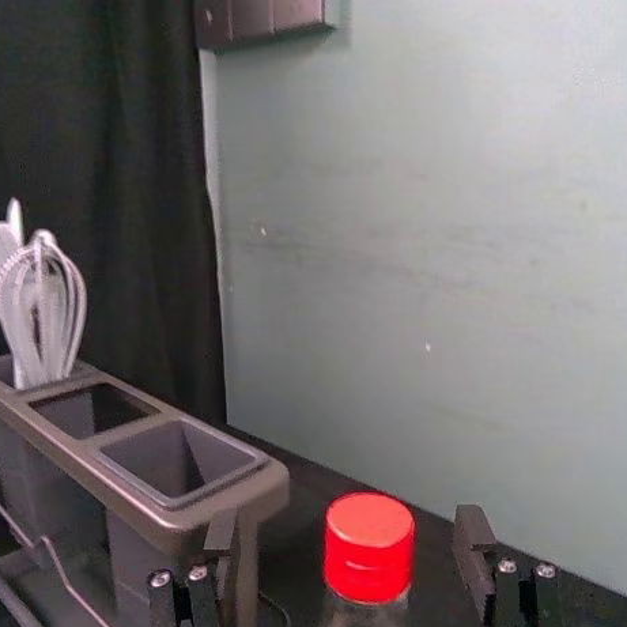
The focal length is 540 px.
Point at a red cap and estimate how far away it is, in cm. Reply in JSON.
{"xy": [370, 527], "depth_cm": 17.2}
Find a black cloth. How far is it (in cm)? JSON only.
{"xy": [61, 105], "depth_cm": 81.1}
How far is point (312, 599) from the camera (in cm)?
37.9
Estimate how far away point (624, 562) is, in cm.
66.4
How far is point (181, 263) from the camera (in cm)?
95.7
